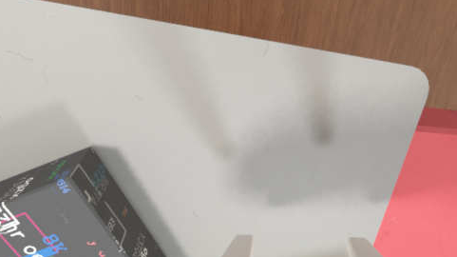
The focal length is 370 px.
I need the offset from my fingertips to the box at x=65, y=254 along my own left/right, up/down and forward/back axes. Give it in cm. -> 8.2 to the left, 0.2 down, 0.3 back
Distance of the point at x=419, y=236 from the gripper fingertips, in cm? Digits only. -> 7.8
